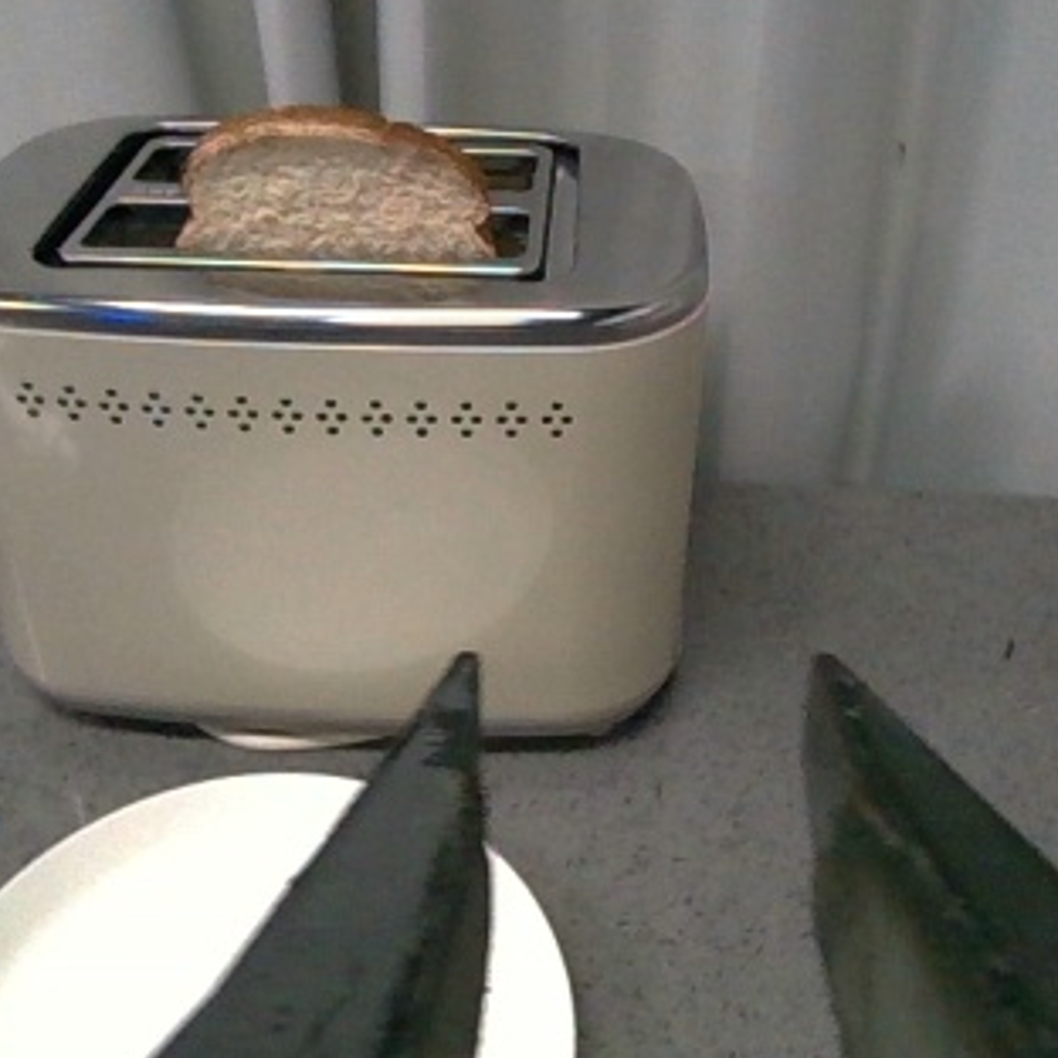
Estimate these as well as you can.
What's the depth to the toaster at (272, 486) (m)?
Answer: approx. 0.419 meters
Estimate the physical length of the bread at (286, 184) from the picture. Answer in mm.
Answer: approx. 90 millimeters
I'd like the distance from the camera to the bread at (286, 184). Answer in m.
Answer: approx. 0.402 meters
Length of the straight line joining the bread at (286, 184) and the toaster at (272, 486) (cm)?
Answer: approx. 9.3 centimeters
